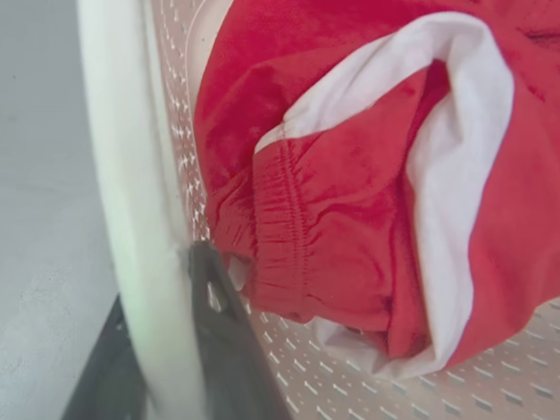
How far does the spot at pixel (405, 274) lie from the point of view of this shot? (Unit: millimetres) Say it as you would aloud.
two hundred thirty millimetres
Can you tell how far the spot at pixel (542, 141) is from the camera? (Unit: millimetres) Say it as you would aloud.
two hundred twenty-six millimetres
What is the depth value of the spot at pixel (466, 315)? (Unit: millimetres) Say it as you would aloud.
two hundred thirty-one millimetres
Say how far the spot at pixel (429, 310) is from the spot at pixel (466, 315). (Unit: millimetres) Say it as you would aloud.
twenty millimetres
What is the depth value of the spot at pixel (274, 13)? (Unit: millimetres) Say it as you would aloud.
two hundred thirty-one millimetres
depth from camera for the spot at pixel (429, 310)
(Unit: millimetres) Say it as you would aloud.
two hundred twenty-five millimetres
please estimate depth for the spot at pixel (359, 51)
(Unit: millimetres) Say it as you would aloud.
two hundred thirty-two millimetres
